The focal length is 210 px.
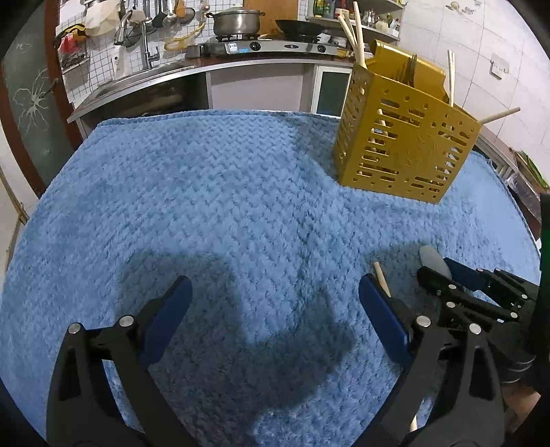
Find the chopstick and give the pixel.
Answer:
(382, 279)

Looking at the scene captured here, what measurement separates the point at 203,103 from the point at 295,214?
887mm

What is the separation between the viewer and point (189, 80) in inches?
29.58

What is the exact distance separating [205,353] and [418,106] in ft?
0.864

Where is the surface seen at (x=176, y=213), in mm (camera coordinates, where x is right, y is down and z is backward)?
(-95, -6, -189)

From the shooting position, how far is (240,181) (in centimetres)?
22.1

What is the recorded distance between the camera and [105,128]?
297 mm

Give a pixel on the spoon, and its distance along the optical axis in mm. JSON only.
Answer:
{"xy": [433, 259], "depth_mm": 166}

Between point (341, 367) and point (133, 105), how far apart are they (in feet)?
3.378

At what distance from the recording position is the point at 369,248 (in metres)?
0.177

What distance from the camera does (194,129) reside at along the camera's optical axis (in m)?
0.290

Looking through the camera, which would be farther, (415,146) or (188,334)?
(415,146)

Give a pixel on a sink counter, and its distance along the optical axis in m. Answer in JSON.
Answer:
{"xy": [144, 79], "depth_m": 0.607}

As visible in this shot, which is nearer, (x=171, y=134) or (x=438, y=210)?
(x=438, y=210)

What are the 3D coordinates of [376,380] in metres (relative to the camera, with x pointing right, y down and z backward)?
(0.072, 0.115, -0.106)

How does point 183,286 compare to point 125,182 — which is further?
point 125,182

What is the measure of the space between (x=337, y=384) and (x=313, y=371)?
2.0 centimetres

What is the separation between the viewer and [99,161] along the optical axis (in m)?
0.238

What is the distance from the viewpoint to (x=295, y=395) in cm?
10.2

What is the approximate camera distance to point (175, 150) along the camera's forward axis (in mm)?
254

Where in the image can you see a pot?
[237,20]
